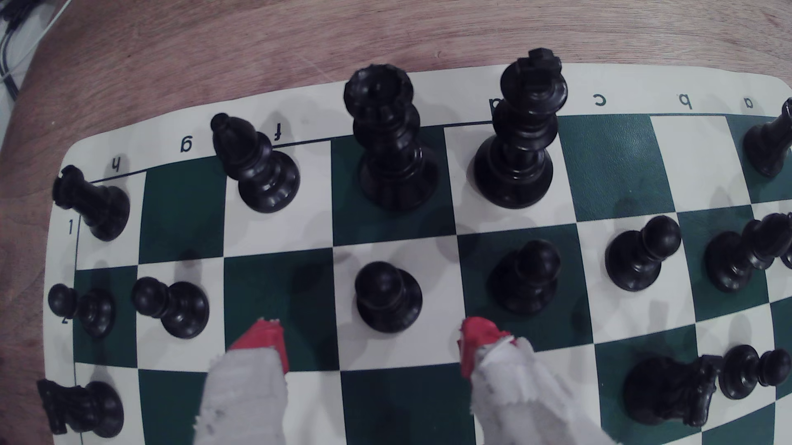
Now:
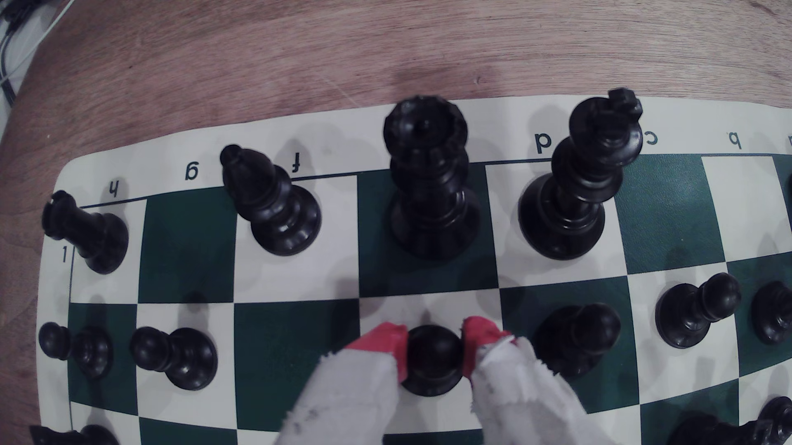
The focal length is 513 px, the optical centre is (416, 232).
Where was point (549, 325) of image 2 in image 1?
[501, 267]
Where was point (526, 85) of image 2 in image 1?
[483, 57]
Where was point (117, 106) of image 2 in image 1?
[117, 92]
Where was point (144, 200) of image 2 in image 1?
[143, 173]
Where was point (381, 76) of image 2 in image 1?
[352, 54]
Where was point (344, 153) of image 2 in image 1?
[319, 122]
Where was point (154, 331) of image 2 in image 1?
[154, 280]
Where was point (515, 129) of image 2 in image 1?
[471, 96]
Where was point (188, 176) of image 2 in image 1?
[183, 148]
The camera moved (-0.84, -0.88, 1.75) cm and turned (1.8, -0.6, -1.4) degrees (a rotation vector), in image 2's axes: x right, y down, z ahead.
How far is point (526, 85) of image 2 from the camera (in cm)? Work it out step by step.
In image 1: (483, 57)
Lens distortion: too large to triangulate
Depth by eye ≈ 15.3 cm
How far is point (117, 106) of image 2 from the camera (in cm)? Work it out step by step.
In image 1: (117, 92)
Lens distortion: too large to triangulate
Depth by eye ≈ 16.6 cm
